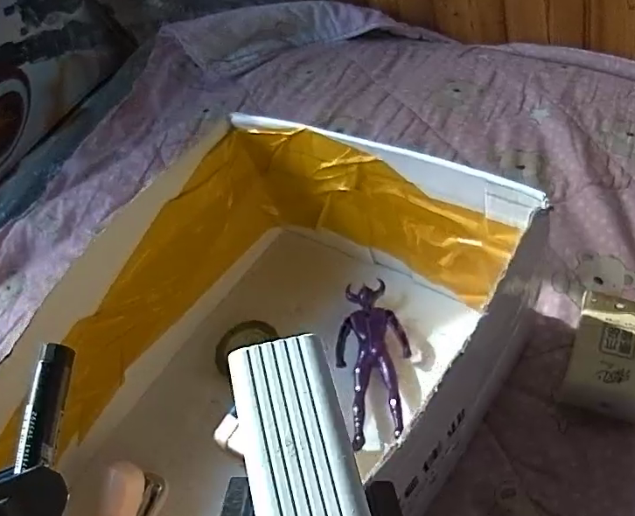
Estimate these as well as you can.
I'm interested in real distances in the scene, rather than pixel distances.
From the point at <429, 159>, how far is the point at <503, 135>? 22.8 cm
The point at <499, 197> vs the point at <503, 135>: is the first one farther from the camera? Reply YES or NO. NO
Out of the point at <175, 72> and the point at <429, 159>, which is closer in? the point at <429, 159>
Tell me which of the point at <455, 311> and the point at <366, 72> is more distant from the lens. the point at <366, 72>
